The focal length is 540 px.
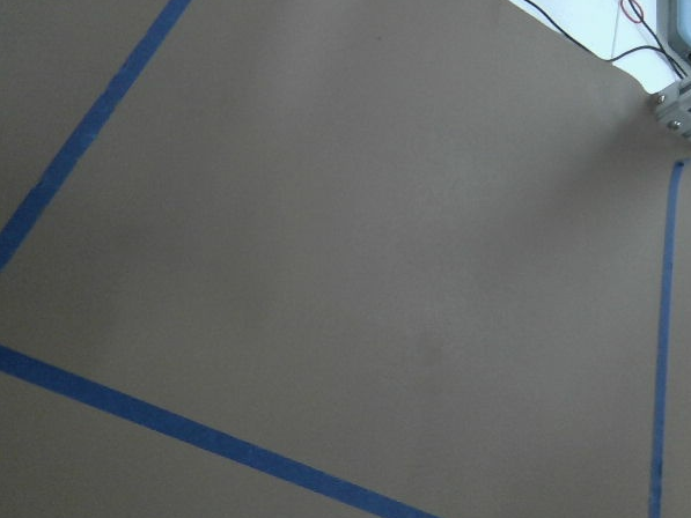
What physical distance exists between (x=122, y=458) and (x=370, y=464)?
0.120 metres

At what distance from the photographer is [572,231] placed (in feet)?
1.278

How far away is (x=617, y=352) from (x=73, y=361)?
33.4 centimetres

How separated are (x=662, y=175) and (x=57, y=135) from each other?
0.449 metres

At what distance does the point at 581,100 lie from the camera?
1.445 ft

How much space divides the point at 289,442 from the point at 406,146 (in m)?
0.200

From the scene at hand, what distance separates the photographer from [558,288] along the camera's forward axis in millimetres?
367

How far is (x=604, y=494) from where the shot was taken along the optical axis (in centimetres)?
32.7

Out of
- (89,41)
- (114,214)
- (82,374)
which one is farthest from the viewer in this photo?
(89,41)

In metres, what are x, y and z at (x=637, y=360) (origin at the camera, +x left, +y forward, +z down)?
(-0.204, 0.373, 0.071)

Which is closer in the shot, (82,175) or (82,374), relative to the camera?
(82,374)

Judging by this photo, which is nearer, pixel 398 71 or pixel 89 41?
pixel 89 41

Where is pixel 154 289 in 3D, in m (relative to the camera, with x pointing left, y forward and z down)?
(0.094, 0.267, 0.015)

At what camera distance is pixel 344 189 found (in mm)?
327

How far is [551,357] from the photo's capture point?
0.345 metres

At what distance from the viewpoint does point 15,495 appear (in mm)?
221

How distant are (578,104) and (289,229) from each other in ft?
0.919

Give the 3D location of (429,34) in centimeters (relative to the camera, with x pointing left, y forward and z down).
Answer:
(-6.3, 39.8, -16.7)

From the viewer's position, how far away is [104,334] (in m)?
0.252

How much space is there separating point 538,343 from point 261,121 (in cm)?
22.3

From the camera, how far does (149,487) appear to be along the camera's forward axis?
240 mm

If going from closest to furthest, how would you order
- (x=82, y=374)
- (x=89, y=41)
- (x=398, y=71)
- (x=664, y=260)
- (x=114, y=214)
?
(x=82, y=374)
(x=114, y=214)
(x=89, y=41)
(x=398, y=71)
(x=664, y=260)
